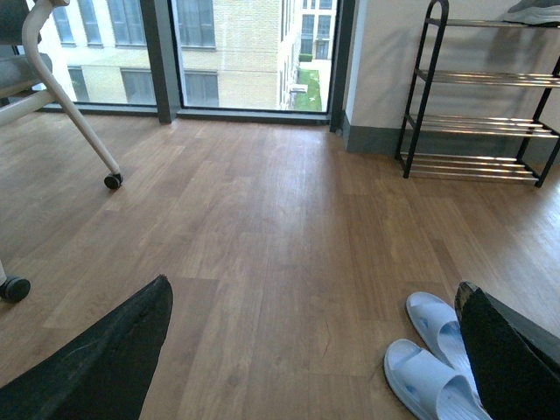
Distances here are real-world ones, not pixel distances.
Input: Give an estimate of the distance between point (371, 31) and point (425, 28).
Output: 0.18 metres
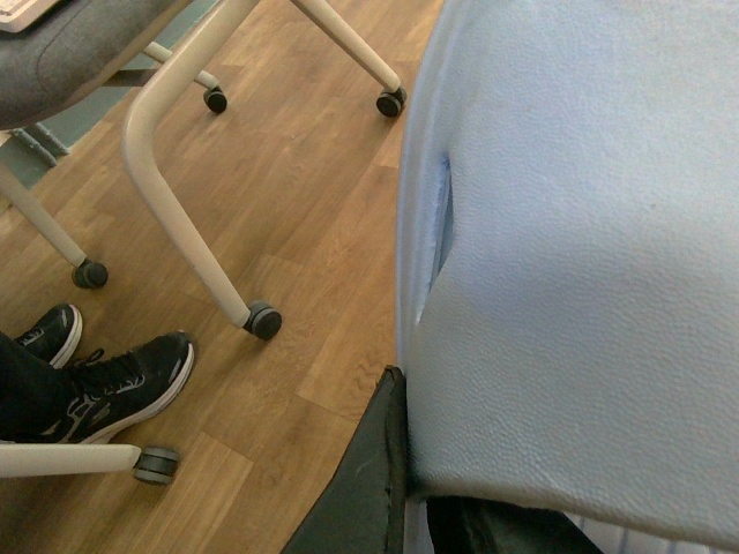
Input: Give an estimate of the distance between point (442, 522) and point (296, 331).
Output: 0.65 metres
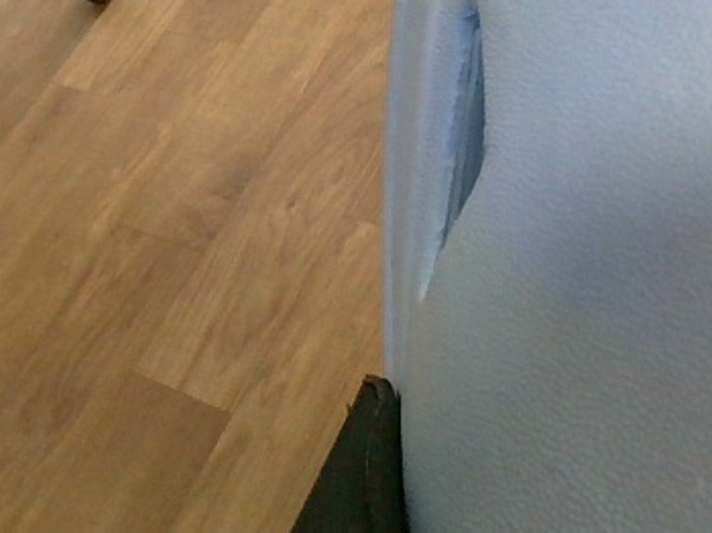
Input: Give an estimate of the distance between point (49, 324) and point (287, 17).
Output: 0.40 metres
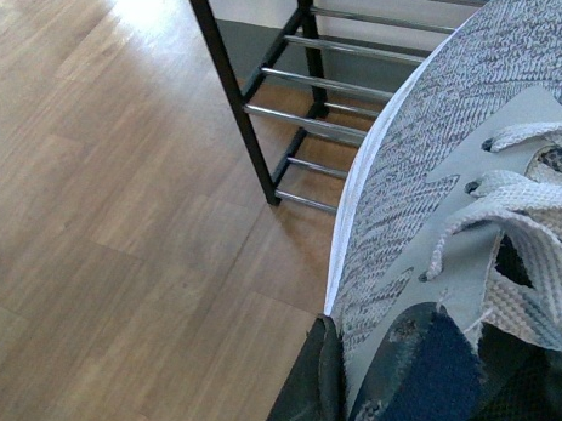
Input: Give an estimate of the distance between point (230, 163) and point (24, 86).
Output: 0.55 metres
